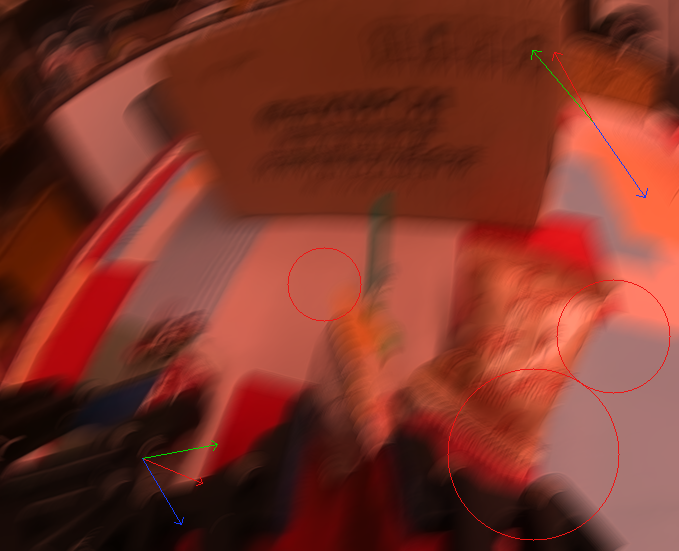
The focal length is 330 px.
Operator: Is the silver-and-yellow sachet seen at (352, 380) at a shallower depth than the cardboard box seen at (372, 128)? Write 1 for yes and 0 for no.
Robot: 1
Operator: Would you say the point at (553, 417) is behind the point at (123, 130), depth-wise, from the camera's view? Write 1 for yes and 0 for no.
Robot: 0
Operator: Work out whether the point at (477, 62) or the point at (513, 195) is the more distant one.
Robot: The point at (513, 195).
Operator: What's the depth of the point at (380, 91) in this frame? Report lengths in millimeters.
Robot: 147 millimetres.
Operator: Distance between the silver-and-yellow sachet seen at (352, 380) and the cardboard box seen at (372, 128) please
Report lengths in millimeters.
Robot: 133 millimetres.
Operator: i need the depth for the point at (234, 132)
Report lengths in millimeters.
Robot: 188 millimetres.
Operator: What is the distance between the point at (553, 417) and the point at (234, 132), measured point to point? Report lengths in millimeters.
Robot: 235 millimetres.
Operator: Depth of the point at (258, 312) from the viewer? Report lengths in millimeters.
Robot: 195 millimetres.
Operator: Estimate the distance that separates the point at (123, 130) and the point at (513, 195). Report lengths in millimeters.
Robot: 1126 millimetres.
